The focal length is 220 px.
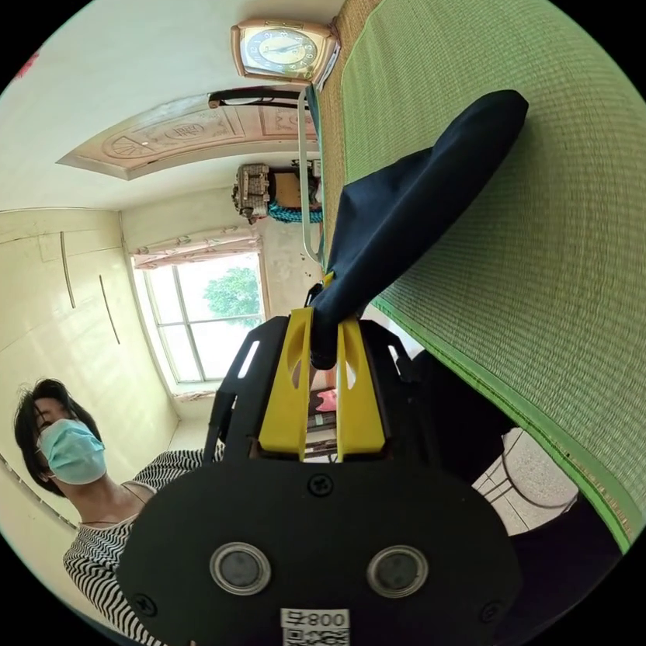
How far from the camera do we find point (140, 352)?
11.776 ft

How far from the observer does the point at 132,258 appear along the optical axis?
3.19m

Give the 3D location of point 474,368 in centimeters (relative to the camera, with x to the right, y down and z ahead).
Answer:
(22.7, 6.9, 28.1)

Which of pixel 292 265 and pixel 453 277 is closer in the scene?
pixel 453 277

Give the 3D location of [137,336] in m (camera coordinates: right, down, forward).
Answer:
(-3.764, 0.293, 3.543)

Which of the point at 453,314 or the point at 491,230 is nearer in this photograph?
the point at 491,230

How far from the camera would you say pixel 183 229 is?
3.17m

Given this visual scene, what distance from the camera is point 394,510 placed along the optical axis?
4.0 centimetres

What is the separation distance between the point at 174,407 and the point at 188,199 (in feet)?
15.00

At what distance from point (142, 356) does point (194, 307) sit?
158.7 cm

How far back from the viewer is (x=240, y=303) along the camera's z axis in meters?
4.10

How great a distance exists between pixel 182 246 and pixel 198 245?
293mm

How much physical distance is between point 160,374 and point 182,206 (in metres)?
3.59

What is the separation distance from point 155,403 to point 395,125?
18.388 ft

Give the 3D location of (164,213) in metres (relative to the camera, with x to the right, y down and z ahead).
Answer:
(-2.746, -1.881, 2.965)

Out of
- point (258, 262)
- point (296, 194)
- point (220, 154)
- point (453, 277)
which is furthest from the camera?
point (258, 262)

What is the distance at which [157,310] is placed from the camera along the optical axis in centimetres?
387.1

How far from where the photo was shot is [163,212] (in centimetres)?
295.1

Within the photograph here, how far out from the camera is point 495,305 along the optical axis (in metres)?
0.24

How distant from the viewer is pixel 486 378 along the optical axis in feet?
0.84

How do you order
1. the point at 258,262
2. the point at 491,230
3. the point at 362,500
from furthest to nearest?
1. the point at 258,262
2. the point at 491,230
3. the point at 362,500

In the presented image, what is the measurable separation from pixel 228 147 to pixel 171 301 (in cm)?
323.7

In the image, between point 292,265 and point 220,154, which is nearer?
point 220,154
